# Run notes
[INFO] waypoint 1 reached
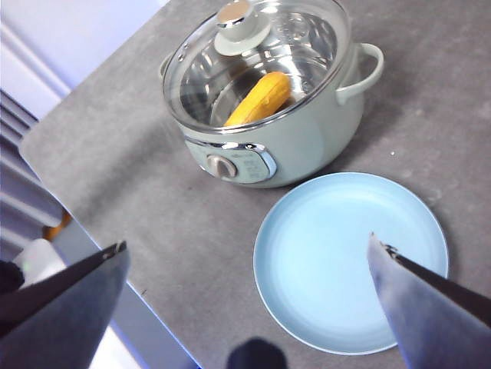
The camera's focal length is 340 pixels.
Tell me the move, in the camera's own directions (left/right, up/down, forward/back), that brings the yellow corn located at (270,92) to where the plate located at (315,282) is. 1.8 in to the right, 9.0 in down, 3.0 in back
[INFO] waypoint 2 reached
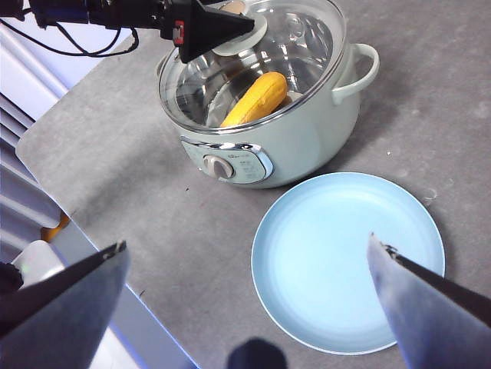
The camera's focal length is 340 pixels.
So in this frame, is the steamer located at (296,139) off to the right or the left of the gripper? Right
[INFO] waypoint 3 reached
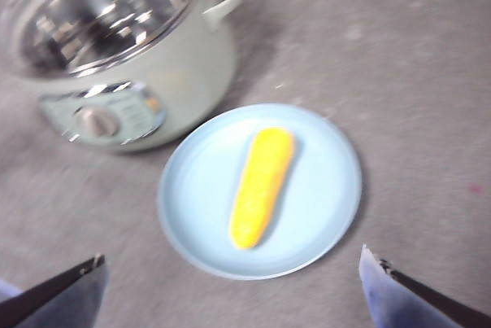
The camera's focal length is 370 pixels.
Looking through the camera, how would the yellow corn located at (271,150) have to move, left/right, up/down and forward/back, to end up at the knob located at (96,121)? 6.9 in to the left, 1.2 in up, 0.5 in forward
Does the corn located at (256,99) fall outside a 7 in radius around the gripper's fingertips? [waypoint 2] Yes
